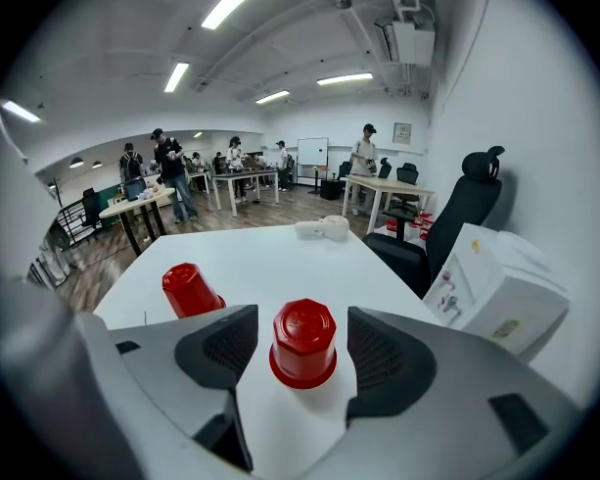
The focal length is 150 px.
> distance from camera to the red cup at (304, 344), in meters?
About 0.09 m
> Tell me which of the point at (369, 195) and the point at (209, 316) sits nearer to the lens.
The point at (209, 316)
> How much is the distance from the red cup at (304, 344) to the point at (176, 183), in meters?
About 3.12 m
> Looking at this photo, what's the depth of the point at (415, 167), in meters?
About 2.63 m
